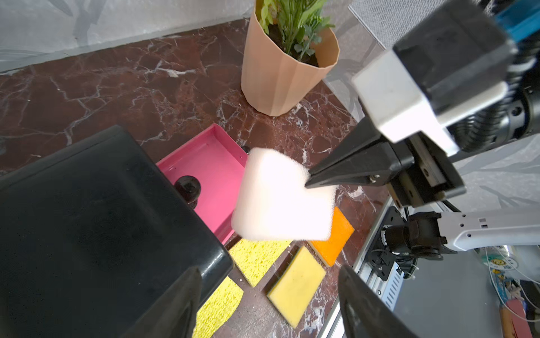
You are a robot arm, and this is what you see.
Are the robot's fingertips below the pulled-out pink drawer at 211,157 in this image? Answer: yes
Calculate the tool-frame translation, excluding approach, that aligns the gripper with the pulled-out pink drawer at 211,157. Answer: left 122 millimeters and down 75 millimeters
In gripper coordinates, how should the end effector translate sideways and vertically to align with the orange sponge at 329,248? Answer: right 136 millimeters and down 253 millimeters
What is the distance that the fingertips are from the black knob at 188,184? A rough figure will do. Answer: 158 millimeters
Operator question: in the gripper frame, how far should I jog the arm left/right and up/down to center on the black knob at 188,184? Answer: left 92 millimeters and down 27 millimeters
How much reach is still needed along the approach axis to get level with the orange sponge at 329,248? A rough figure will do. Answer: 240 millimeters
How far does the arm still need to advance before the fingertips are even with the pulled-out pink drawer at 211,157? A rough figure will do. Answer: 305 millimeters
